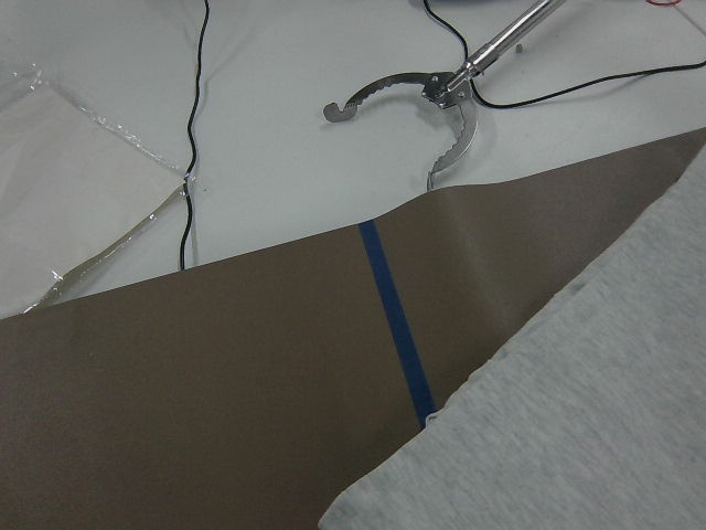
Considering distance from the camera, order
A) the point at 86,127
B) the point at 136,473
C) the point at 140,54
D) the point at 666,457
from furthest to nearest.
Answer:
the point at 140,54
the point at 86,127
the point at 136,473
the point at 666,457

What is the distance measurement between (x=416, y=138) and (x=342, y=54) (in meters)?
0.17

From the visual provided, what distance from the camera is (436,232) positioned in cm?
31.5

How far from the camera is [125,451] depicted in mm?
273

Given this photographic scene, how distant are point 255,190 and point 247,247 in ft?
0.23

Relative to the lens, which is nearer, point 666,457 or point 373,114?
point 666,457

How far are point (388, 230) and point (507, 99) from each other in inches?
11.04

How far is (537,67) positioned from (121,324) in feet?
1.55

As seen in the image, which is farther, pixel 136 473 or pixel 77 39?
pixel 77 39

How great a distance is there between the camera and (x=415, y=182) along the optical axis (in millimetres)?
479

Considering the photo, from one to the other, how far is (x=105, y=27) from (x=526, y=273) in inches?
26.77

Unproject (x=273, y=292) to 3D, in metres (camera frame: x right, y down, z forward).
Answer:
(-0.049, 0.015, 0.313)

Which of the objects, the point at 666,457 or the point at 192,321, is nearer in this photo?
the point at 666,457

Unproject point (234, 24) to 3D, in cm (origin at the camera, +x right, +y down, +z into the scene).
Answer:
(-15.4, -31.3, 66.1)

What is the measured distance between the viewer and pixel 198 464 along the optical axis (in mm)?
263

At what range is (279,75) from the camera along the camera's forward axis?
593mm

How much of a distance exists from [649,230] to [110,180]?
19.15 inches

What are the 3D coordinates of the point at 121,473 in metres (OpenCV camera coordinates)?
(-0.120, 0.107, 0.266)

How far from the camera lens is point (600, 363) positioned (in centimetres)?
24.6

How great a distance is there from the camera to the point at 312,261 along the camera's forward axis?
0.32 metres

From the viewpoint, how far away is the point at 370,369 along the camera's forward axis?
27.7cm

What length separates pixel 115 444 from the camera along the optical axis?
27.5 centimetres

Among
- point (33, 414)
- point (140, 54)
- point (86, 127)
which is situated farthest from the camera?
point (140, 54)
